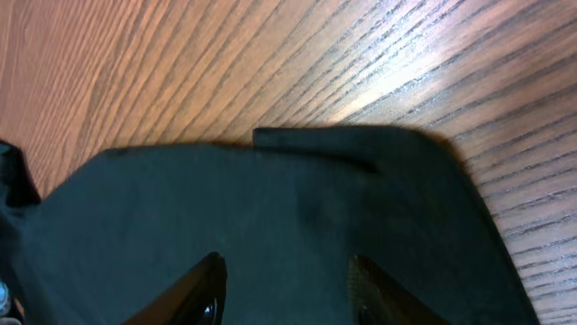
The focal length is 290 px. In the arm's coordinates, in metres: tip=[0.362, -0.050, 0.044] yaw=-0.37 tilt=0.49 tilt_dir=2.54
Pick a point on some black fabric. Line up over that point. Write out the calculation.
Black fabric: pixel (301, 201)
Going straight down, the gripper lands at: (335, 206)
Offset right in the image ≈ -0.017 m
Offset up in the image ≈ -0.002 m
Image right, in the arm's axes = (cos(yaw), sin(yaw)) = (cos(-0.37), sin(-0.37)) = (0.932, -0.362)
Image up, in the arm's axes = (-sin(yaw), cos(yaw)) = (0.362, 0.932)
Move = offset right × image right + offset up × image up = -0.017 × (0.932, -0.362) + (-0.002) × (0.362, 0.932) = (-0.017, 0.004) m
New position = tip + move = (0.362, -0.050) + (-0.017, 0.004) = (0.345, -0.046) m
Distance to move = √((-0.017)² + 0.004²) = 0.017 m
Lined up already (within 0.02 m)? 0.017 < 0.02, so yes
